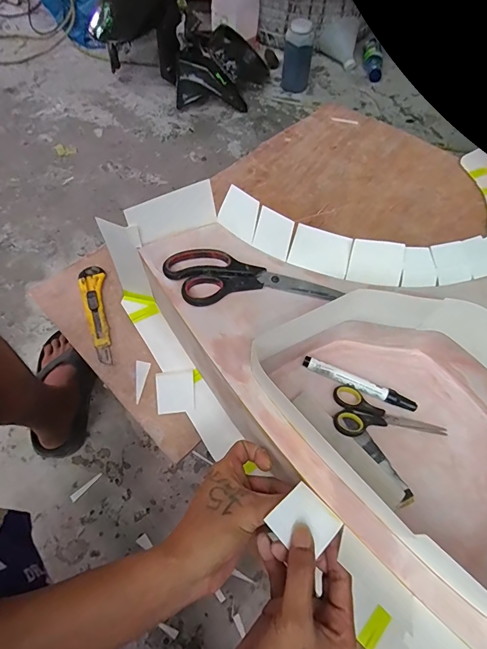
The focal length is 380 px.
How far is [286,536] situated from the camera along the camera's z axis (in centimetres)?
31.3

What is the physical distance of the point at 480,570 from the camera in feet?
1.286

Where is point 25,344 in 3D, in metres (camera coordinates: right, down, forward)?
(-0.463, 0.042, 0.810)

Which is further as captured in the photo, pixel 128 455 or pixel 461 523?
pixel 128 455

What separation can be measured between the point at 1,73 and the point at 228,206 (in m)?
1.316

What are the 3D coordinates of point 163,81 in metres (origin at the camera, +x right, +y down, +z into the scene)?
(-0.266, -0.808, 1.266)

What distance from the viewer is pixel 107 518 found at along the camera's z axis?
25.82 inches

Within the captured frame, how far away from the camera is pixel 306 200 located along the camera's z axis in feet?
2.371

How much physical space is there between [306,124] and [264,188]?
0.736ft

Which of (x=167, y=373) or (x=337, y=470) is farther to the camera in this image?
(x=167, y=373)

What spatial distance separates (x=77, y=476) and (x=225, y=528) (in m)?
0.485

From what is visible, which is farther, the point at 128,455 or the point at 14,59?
the point at 14,59

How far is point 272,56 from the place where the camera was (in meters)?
1.379

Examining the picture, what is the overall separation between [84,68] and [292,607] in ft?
5.264

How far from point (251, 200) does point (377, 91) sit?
1.205 metres

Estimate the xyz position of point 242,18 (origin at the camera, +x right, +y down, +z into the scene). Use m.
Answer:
(-0.004, -1.084, 1.350)

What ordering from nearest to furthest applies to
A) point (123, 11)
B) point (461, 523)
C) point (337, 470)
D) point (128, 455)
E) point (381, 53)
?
point (337, 470) → point (461, 523) → point (128, 455) → point (123, 11) → point (381, 53)

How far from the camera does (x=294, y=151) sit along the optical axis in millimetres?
783

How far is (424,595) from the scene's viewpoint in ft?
1.017

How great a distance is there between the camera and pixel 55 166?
107.4cm

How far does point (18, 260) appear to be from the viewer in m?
0.920

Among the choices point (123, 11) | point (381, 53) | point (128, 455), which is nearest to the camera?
point (128, 455)

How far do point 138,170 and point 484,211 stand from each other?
0.878 metres
